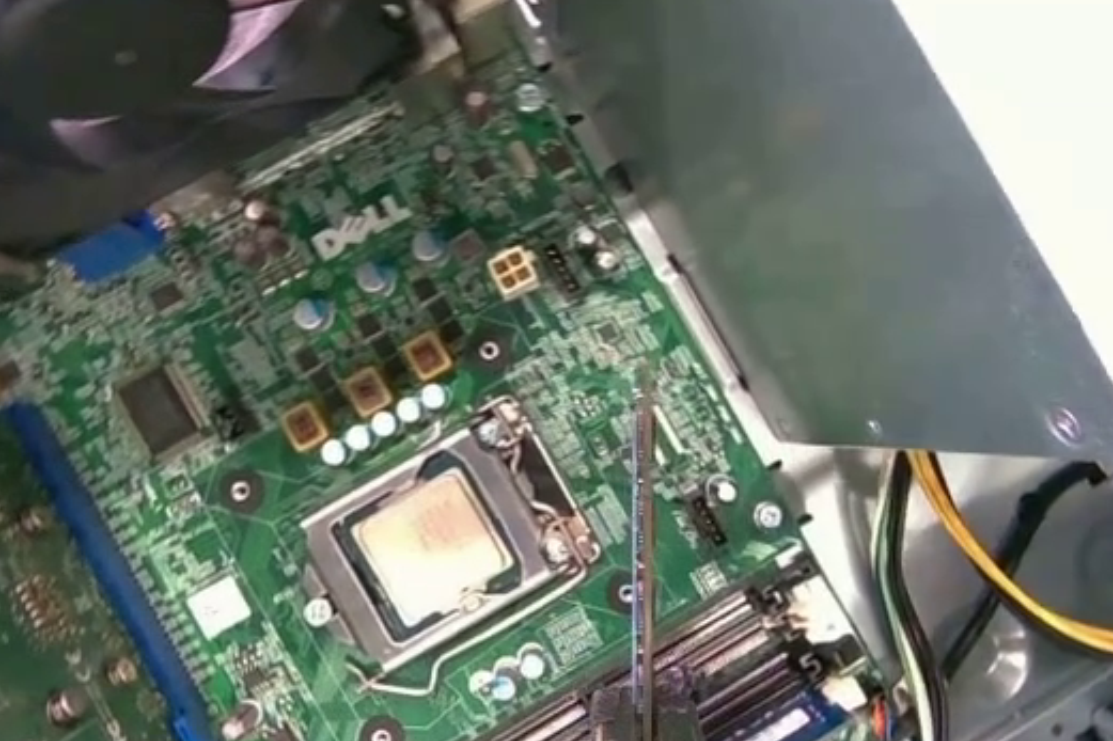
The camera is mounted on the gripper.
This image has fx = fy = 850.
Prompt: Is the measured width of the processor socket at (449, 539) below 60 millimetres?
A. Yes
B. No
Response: A

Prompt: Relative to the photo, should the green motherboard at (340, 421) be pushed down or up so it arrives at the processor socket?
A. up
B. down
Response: B

